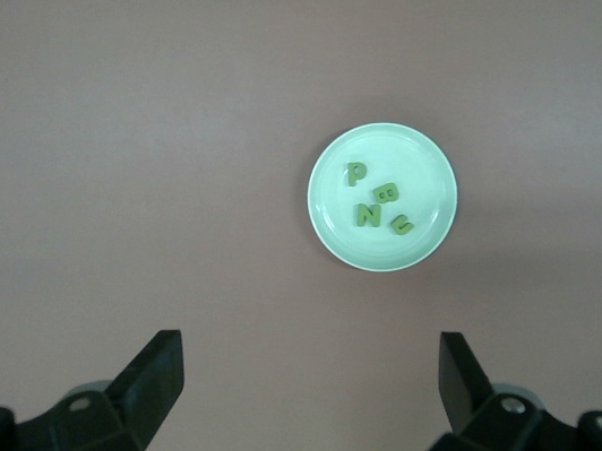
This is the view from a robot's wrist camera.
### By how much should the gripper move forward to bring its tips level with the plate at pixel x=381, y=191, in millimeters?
440 millimeters

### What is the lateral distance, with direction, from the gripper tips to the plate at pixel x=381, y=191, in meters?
right 0.069 meters

